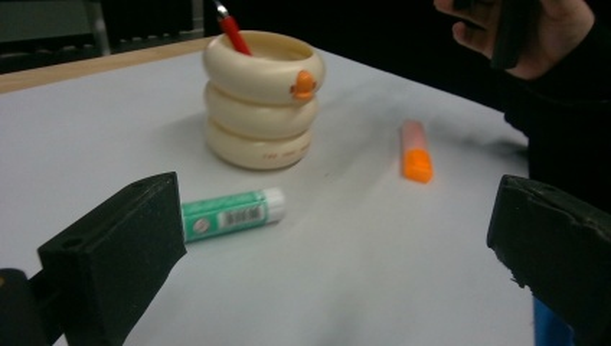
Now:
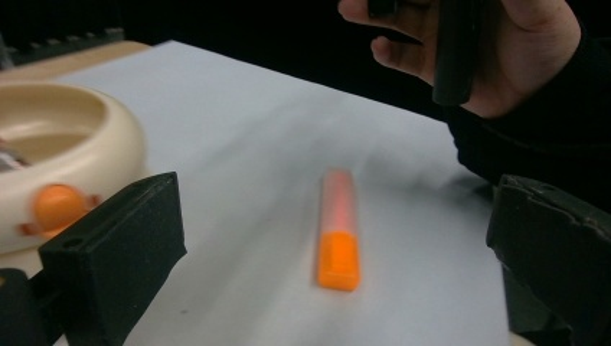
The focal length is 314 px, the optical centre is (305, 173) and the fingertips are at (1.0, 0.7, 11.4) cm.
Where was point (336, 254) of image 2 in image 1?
[416, 159]
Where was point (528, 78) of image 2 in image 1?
[557, 49]
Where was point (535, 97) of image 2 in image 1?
[560, 64]
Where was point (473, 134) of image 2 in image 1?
[518, 98]
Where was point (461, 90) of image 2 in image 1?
[511, 58]
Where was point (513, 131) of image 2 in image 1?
[548, 91]
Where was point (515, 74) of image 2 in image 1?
[548, 46]
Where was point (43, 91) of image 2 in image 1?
[263, 37]
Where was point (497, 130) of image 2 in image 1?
[536, 91]
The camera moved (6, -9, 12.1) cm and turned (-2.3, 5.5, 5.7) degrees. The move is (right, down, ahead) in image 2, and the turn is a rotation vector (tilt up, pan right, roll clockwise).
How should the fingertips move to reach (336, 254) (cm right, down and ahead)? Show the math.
Same point in image 1: (416, 159)
Lens distortion: small
With the camera's turn undone = (416, 159) rotated by (2.3, -5.5, -5.7) degrees = (381, 138)
Disparity in y = 138 − 254 = -116 px
Pixels from centre = 138 − 173 = -35 px
Depth = (focal length × move down − pixels from centre × move ahead) ÷ disparity = (314 × (-9) − (-35) × 12.1) ÷ (-116) = (-2826 − (-423.5)) ÷ (-116) = -2402.5 ÷ (-116) = 20.7 cm
Right of the camera = (x − centre x) × depth ÷ focal length = (336 − 305) × 20.7 ÷ 314 = 2.0 cm
Down from the camera = (y − centre y) × depth ÷ focal length = (254 − 173) × 20.7 ÷ 314 = 5.3 cm
From the fingertips = (right, down, depth) − fingertips = (2.0, 5.3, 20.7) − (1.0, 0.7, 11.4) = (1.0, 4.6, 9.3) cm
Would the fingertips close on that exact spot? no
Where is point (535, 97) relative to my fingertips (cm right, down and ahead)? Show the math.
Same point in image 1: (560, 64)
Lens distortion: small
With the camera's turn undone = (560, 64) rotated by (2.3, -5.5, -5.7) degrees = (505, 35)
Disparity in y = 35 − 97 = -62 px
Pixels from centre = 35 − 173 = -138 px
Depth = (focal length × move down − pixels from centre × move ahead) ÷ disparity = (314 × (-9) − (-138) × 12.1) ÷ (-62) = (-2826 − (-1669.8)) ÷ (-62) = -1156.2 ÷ (-62) = 18.6 cm
Right of the camera = (x − centre x) × depth ÷ focal length = (535 − 305) × 18.6 ÷ 314 = 13.6 cm
Down from the camera = (y − centre y) × depth ÷ focal length = (97 − 173) × 18.6 ÷ 314 = -4.5 cm
From the fingertips = (right, down, depth) − fingertips = (13.6, -4.5, 18.6) − (1.0, 0.7, 11.4) = (12.6, -5.2, 7.2) cm
Would the fingertips close on that exact spot? no
